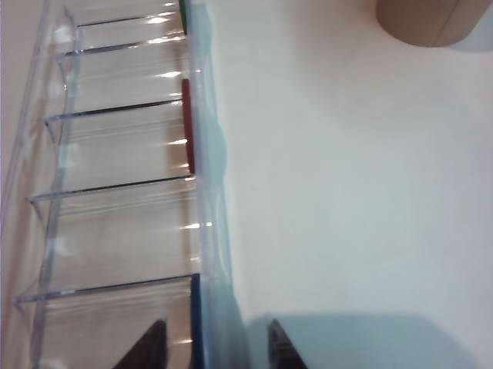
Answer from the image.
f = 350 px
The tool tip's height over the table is 40 millimetres.
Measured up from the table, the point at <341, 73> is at 0 millimetres.
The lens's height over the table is 141 millimetres.
